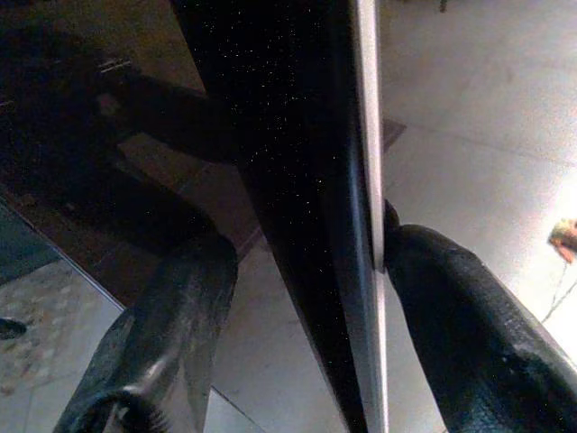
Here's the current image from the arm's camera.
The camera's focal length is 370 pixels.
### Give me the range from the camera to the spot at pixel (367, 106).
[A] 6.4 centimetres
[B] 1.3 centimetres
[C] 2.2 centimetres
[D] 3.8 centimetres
[A] 6.4 centimetres

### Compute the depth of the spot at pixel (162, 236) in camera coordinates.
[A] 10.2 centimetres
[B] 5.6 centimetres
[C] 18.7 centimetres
[A] 10.2 centimetres

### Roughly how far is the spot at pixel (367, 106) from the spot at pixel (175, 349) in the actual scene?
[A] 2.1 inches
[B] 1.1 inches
[A] 2.1 inches

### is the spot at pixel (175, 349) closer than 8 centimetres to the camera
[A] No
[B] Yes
[B] Yes

